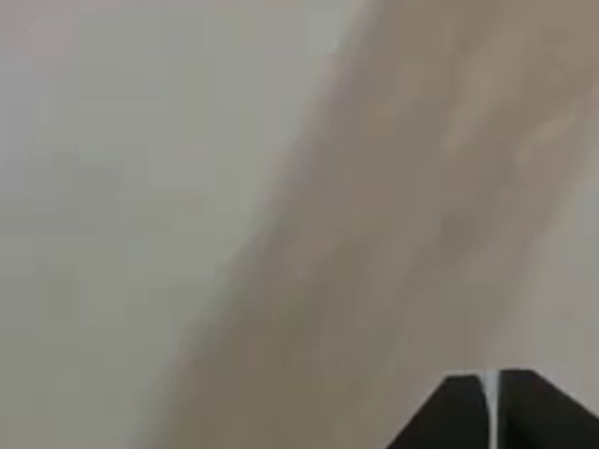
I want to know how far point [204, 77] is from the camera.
Point [204, 77] lies at roughly 0.132 meters from the camera.
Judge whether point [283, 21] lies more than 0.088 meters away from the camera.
Yes.
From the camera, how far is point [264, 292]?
From the viewpoint of this photo, point [264, 292] is 0.134 meters away.
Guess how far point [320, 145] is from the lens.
Point [320, 145] lies at roughly 0.138 meters from the camera.
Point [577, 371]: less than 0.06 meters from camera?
No.
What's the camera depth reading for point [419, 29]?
The z-distance from the camera to point [419, 29] is 0.143 meters.
